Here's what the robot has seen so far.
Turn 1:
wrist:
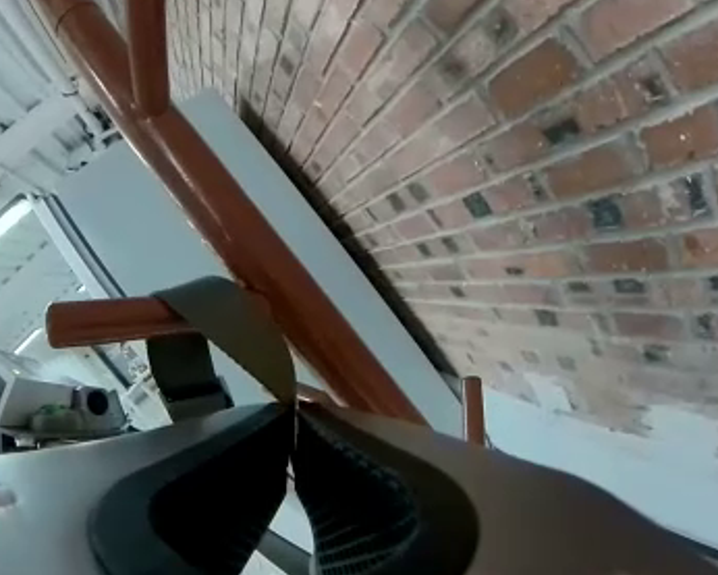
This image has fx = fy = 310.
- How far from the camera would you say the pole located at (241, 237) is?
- Roughly 13.3cm.
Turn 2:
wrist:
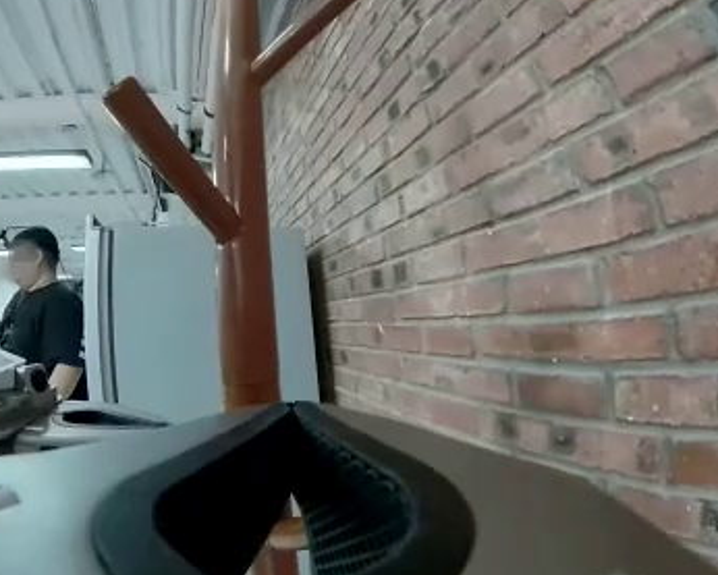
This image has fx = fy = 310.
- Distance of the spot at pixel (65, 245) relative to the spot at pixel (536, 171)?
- Roughly 527.6cm.
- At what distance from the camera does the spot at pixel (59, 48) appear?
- Roughly 89.5cm.
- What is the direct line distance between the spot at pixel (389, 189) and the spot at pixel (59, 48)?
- Roughly 194.6cm.
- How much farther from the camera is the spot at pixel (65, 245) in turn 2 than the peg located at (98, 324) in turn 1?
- 316.1cm.
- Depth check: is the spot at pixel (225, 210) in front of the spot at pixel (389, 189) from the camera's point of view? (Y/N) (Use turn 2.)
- Y.
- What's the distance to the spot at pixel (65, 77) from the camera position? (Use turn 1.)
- Roughly 98.7cm.
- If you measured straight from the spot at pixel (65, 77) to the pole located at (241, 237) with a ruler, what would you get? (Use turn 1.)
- Roughly 201.4cm.
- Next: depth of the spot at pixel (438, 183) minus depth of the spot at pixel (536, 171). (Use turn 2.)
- Roughly 13.8cm.
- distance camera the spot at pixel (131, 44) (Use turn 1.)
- Roughly 8.7cm.
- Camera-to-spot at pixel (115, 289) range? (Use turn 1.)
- Roughly 56.2cm.
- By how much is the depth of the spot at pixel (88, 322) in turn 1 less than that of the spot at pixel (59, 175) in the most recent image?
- 217.2cm.
